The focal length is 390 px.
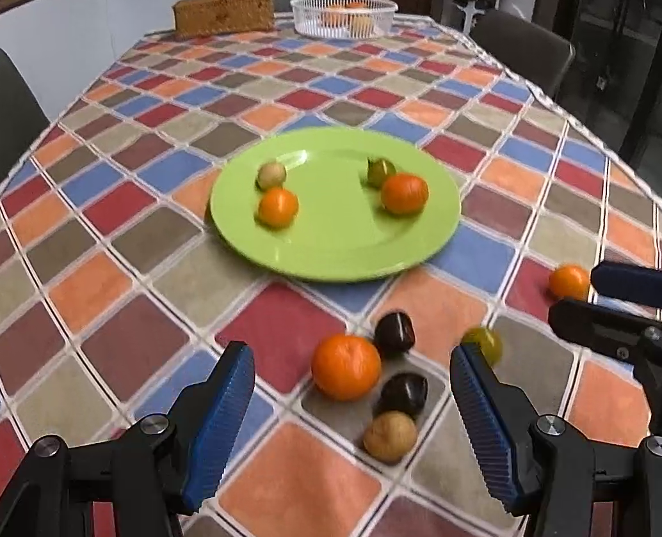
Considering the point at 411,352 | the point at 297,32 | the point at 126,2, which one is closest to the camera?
the point at 411,352

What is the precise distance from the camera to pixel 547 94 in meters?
0.604

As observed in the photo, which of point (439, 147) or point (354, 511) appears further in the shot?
point (439, 147)

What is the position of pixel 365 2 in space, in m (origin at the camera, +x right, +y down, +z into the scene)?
(0.084, -0.701, 0.867)

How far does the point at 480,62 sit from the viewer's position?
2.328ft

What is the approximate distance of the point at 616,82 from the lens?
123.1 cm

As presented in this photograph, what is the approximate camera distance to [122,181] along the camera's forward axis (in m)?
0.384

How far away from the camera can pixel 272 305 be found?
27.7cm

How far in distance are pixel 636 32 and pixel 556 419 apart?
179.5 cm

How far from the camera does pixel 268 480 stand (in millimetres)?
193

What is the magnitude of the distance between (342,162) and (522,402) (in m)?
0.343

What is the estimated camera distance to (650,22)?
0.909 m

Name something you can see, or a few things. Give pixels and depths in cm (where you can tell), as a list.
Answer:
- green plate (344, 249): 30.9 cm
- green fruit (485, 343)
- white basket (344, 16): 73.4 cm
- woven box (223, 13): 79.1 cm
- small orange (570, 282): 26.4 cm
- tan fruit (389, 438): 19.0 cm

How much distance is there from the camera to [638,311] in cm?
25.7

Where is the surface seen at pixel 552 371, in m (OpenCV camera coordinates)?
(0.152, 0.074, 0.236)

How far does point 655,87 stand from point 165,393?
65.73 inches

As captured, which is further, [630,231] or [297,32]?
[297,32]

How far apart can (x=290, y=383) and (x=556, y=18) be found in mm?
2084
